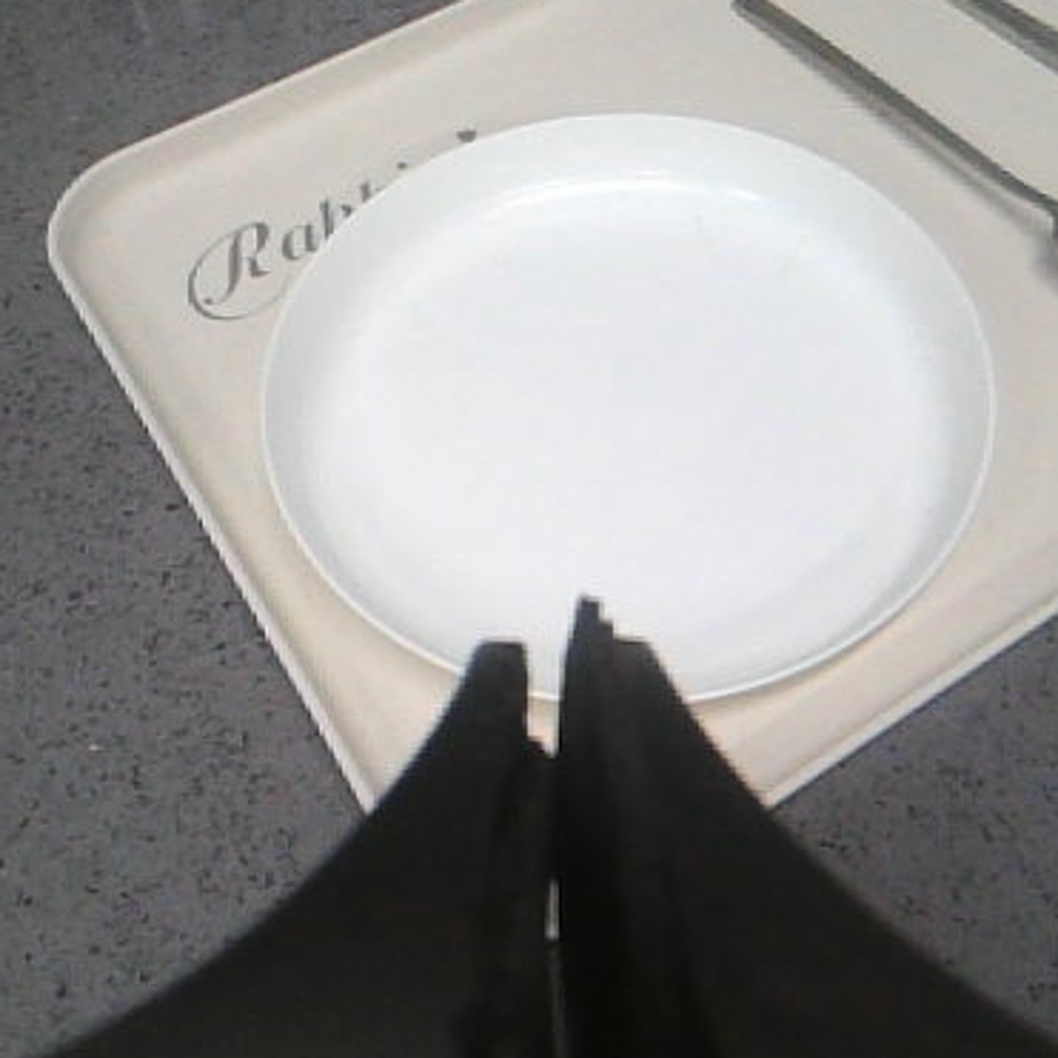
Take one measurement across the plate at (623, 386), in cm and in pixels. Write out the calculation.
Real size ≈ 18.3 cm
Opposite edges: (263, 383), (991, 426)
Size in pixels = √((991 − 263)² + (426 − 383)²) = 729 px
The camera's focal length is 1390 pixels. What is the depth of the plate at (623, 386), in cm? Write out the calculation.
Depth = focal length × real size ÷ size in pixels = 1390 × 18.3 ÷ 729 = 34.9 cm
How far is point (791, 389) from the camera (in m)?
0.368
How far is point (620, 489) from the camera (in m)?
0.353
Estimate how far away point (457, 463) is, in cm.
36.0
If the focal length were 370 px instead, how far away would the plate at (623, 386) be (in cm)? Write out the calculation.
Depth = focal length × real size ÷ size in pixels = 370 × 18.3 ÷ 729 = 9.3 cm
